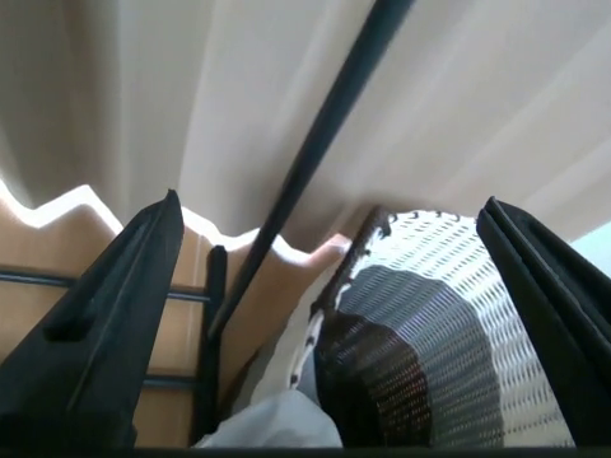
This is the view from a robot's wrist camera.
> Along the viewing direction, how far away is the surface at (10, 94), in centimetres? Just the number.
58.4
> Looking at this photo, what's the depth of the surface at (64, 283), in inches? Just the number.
27.2
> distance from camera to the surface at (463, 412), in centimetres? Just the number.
62.2
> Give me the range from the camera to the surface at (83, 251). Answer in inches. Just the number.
28.5
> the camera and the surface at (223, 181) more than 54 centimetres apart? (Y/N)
Y
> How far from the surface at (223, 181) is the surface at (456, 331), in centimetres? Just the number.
50.6
